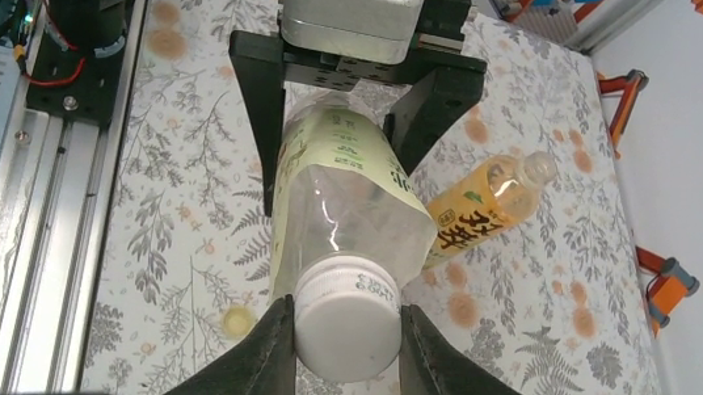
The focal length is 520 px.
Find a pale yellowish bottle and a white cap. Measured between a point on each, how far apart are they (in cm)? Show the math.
Pale yellowish bottle: at (502, 190), depth ≈ 43.3 cm
White cap: at (348, 326), depth ≈ 13.5 cm
Gap across the image ≈ 14.2 cm
Depth gap = 43.3 - 13.5 = 29.8 cm
Straight-line distance = √(gap across the image² + depth gap²) = √(14.2² + 29.8²) = 33.0 cm
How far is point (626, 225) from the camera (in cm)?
78.9
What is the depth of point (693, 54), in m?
0.775
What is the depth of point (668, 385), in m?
0.723
